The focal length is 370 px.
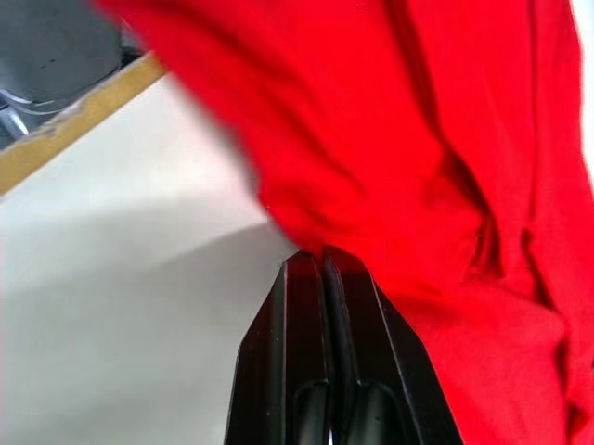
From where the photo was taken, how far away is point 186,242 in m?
0.089

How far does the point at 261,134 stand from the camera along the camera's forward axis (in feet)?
0.288

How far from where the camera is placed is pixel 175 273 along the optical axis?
0.295 feet

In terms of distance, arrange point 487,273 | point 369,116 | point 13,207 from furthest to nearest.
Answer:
point 487,273 → point 369,116 → point 13,207

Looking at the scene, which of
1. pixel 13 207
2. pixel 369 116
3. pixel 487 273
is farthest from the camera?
pixel 487 273

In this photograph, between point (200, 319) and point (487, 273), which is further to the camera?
point (487, 273)

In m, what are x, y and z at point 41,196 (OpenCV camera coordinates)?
(-0.053, -0.005, 0.074)

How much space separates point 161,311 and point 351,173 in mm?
59

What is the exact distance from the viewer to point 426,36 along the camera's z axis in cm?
10.4

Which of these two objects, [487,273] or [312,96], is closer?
[312,96]

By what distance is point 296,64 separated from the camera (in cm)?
8.2

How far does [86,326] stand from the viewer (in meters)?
0.079

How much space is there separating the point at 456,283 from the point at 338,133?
0.067 meters

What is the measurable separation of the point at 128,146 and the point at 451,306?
0.348 ft

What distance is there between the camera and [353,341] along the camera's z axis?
0.062 metres

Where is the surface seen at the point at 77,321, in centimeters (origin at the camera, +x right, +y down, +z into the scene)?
(-4.8, 2.2, 7.8)

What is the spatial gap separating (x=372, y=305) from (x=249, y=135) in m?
0.049

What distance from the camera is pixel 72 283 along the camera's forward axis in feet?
0.255

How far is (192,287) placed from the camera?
0.302 ft

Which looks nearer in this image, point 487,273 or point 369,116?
point 369,116

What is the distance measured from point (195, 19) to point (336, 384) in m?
0.080

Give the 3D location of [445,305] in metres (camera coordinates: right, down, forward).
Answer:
(0.049, 0.028, 0.117)

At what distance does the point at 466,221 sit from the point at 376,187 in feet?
0.144
